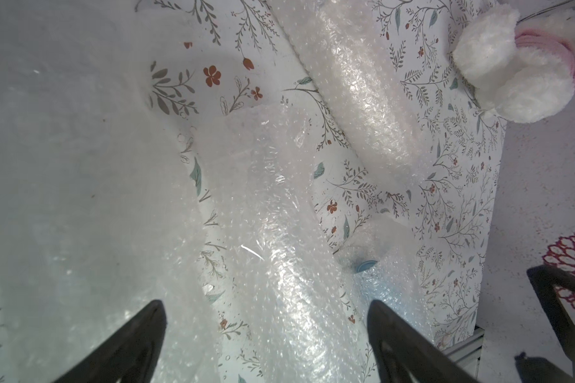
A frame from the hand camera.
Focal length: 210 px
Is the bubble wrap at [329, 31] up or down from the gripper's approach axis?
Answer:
up
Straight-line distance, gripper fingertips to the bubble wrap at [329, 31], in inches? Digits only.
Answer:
8.4
